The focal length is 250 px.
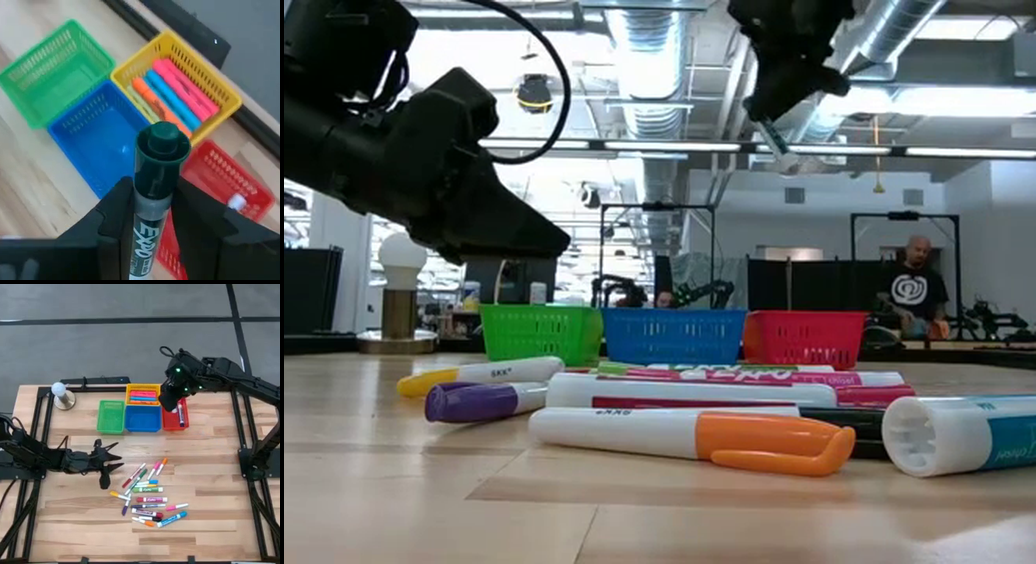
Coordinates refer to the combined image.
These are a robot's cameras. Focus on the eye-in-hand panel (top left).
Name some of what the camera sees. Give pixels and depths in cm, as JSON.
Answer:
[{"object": "dark green-capped marker", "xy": [155, 183], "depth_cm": 8.7}, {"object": "yellow basket", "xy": [177, 78], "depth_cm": 39.0}]

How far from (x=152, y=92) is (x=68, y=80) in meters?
0.147

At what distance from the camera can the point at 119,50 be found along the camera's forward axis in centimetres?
43.0

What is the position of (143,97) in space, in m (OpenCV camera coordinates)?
(0.005, -0.063, 0.377)

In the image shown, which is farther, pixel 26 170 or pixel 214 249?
pixel 26 170

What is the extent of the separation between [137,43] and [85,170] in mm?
235

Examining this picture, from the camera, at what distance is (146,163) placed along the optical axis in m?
0.083

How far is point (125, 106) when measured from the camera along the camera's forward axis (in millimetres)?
364

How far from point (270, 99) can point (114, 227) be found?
4.603 ft

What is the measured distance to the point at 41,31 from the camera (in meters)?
0.446

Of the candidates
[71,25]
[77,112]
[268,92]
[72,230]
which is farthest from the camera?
[268,92]

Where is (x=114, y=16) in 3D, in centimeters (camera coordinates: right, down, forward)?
(-4.5, -21.9, 44.6)

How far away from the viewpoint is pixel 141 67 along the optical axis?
38.3 cm

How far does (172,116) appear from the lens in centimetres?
36.3

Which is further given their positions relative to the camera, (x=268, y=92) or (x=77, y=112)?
(x=268, y=92)

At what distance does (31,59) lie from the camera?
381 millimetres

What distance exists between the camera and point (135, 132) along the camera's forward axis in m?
0.391

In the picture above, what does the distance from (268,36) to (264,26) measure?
0.212 feet
